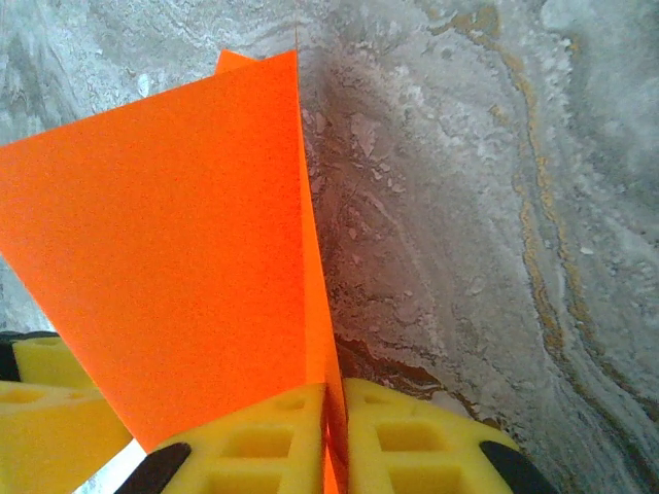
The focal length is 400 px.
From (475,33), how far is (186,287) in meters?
0.10

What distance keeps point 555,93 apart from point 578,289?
0.04m

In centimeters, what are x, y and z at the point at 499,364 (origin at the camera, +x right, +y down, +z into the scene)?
(3.6, 2.5, 8.6)

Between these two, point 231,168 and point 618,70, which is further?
point 231,168

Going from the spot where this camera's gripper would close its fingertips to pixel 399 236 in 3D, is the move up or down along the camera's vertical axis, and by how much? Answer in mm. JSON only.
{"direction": "up", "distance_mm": 38}

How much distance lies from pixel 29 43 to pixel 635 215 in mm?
368

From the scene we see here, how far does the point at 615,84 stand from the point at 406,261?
5.3 centimetres

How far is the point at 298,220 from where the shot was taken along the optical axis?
10.9 cm

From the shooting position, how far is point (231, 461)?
59 mm

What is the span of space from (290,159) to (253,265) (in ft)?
0.10

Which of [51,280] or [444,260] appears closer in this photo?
[444,260]

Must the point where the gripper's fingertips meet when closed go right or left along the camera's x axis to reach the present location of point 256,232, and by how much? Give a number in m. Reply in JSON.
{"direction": "left", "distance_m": 0.021}

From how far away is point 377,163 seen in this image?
0.329 ft

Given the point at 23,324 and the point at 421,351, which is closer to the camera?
the point at 421,351

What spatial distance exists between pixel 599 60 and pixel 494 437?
66mm

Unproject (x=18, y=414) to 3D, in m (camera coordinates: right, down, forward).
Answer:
(-0.083, 0.044, 0.105)

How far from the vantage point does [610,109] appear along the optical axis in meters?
0.07

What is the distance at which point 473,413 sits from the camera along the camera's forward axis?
9.1 centimetres

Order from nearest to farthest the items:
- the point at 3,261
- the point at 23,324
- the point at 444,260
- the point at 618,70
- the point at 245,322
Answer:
the point at 618,70
the point at 444,260
the point at 245,322
the point at 23,324
the point at 3,261

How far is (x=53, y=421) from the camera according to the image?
0.11 m

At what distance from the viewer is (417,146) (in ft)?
0.30

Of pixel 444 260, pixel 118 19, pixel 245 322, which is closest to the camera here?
pixel 444 260

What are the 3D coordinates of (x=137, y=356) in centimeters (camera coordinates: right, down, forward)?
(-5.9, 3.3, 12.2)

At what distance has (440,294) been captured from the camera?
9.3 centimetres

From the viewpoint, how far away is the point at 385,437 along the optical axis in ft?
0.23

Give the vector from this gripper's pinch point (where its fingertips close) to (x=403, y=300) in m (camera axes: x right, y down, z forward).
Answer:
(0.017, -0.022, 0.007)

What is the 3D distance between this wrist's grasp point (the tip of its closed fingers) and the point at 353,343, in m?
0.02
